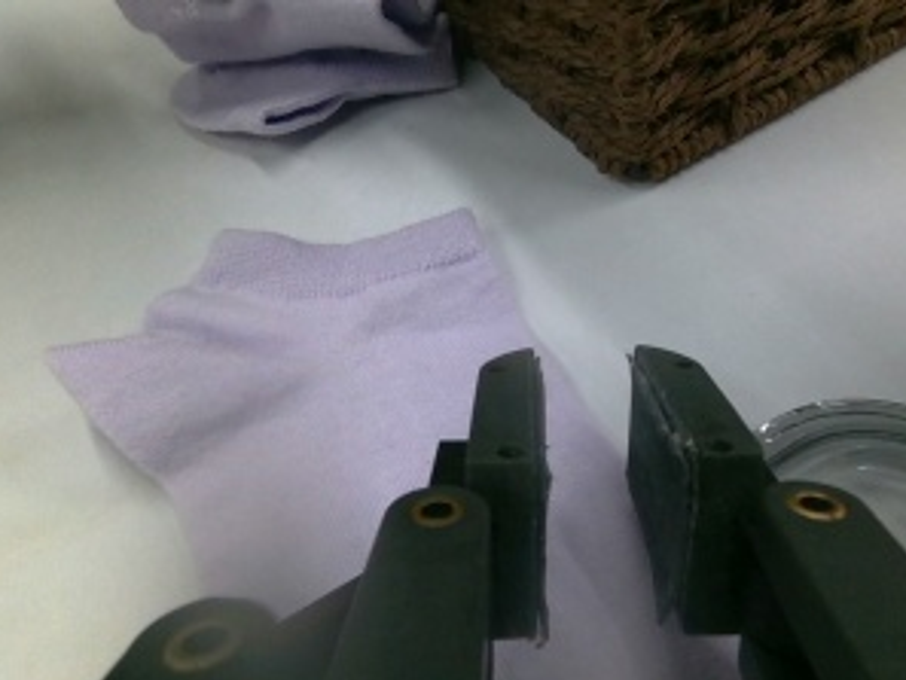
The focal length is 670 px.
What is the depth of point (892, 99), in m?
0.18
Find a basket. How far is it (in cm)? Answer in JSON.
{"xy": [654, 77], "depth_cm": 14.5}
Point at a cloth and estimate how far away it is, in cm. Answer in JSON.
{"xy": [263, 99], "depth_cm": 19.7}
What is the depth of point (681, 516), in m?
0.08
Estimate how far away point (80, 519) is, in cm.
13.6
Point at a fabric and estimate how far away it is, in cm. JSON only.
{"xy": [221, 32], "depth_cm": 19.0}
